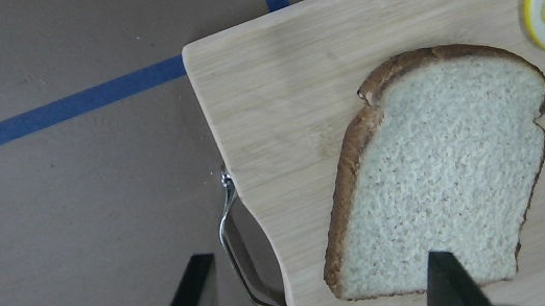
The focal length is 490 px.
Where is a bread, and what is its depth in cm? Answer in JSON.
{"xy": [445, 143], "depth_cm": 23.1}
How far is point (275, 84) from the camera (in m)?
0.22
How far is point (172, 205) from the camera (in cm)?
24.4
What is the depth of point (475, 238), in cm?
25.5
